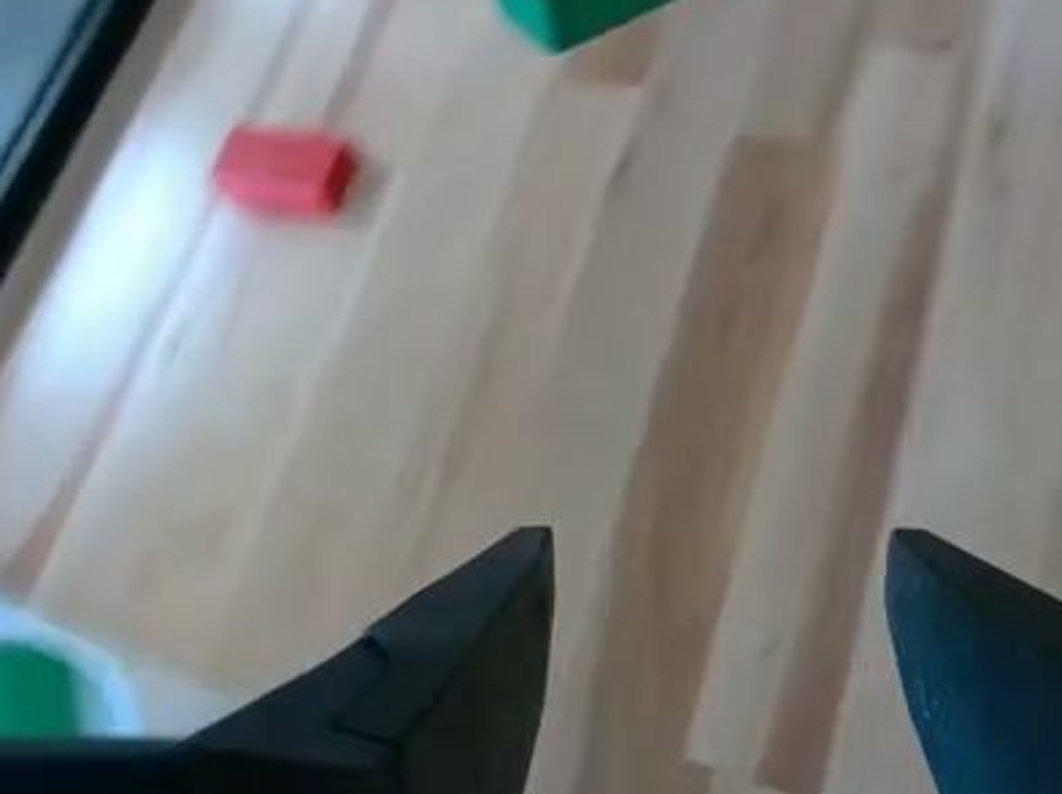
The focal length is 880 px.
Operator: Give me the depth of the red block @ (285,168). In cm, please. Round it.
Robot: 37 cm.
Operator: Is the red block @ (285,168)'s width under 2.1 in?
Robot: Yes.
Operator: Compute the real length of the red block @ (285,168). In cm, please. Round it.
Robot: 6 cm.
